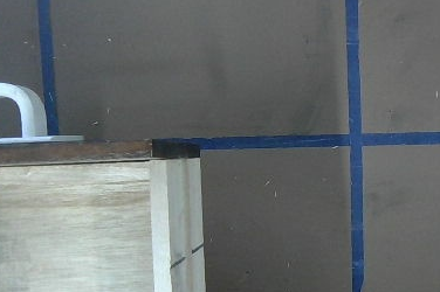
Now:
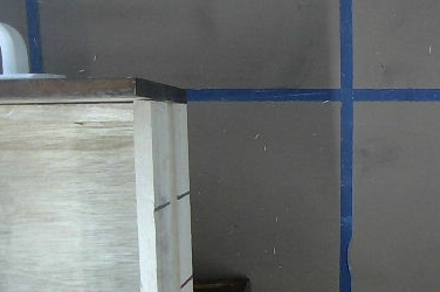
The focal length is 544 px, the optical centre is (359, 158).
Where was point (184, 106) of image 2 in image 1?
[197, 161]
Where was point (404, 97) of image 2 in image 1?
[412, 141]
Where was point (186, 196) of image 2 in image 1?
[200, 249]
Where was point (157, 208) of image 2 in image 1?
[173, 265]
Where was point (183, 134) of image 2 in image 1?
[197, 188]
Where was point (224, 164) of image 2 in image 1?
[235, 211]
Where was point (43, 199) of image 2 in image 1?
[60, 255]
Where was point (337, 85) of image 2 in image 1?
[346, 131]
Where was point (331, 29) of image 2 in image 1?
[339, 77]
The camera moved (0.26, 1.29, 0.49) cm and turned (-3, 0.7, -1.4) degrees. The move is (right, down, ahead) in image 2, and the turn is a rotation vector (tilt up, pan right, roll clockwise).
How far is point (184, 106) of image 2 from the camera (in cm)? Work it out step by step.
In image 1: (197, 161)
Lens distortion: small
Corrected for the turn = (197, 161) rotated by (3, -0.7, 1.4) degrees = (190, 128)
Shift in y = 128 - 106 = 22 px
Pixels from centre = 128 - 158 = -30 px
Depth = (focal length * move down - pixels from centre * move ahead) / shift = (544 * 1.29 - (-30) * 0.49) / 22 = (701.76 - (-14.7)) / 22 = 716.46 / 22 = 32.6 cm
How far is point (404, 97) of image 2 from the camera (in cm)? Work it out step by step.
In image 1: (412, 141)
Lens distortion: small
Corrected for the turn = (412, 141) rotated by (3, -0.7, 1.4) degrees = (406, 114)
Shift in y = 114 - 97 = 17 px
Pixels from centre = 114 - 158 = -44 px
Depth = (focal length * move down - pixels from centre * move ahead) / shift = (544 * 1.29 - (-44) * 0.49) / 17 = (701.76 - (-21.56)) / 17 = 723.32 / 17 = 42.5 cm
